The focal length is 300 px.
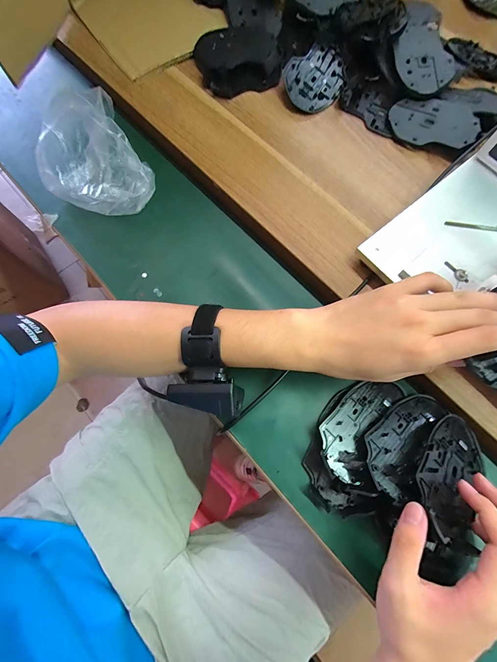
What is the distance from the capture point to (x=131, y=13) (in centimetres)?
56.1

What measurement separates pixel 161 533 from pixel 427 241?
1.631ft

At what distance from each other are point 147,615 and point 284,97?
0.681 m

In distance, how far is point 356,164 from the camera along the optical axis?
0.381 m

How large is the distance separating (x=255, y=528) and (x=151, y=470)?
18.4cm

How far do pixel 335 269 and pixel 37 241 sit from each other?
4.419ft

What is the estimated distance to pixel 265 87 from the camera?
16.28 inches

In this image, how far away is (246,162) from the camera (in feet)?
1.228

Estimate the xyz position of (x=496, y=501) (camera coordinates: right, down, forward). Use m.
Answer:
(0.202, 0.139, 0.241)

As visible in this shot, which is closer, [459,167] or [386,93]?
[459,167]

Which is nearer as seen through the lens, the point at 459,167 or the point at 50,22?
the point at 459,167

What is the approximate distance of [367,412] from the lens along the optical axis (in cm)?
30.1

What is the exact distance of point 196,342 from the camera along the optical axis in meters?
0.262

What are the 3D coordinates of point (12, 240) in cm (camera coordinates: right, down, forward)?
(-74.2, -28.4, 93.3)

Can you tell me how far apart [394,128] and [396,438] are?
1.287 feet

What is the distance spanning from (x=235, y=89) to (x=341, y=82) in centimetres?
15.1

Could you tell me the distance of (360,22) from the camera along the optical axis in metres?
0.416

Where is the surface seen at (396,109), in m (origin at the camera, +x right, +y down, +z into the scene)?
(0.198, -0.297, 0.399)

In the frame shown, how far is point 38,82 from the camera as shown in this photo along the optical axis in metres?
0.423

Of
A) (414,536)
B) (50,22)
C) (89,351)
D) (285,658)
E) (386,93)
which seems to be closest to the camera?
(414,536)

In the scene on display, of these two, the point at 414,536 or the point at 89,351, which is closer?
the point at 414,536

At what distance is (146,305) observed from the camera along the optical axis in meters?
0.294

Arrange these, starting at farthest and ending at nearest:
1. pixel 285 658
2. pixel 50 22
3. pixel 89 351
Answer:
pixel 50 22, pixel 285 658, pixel 89 351
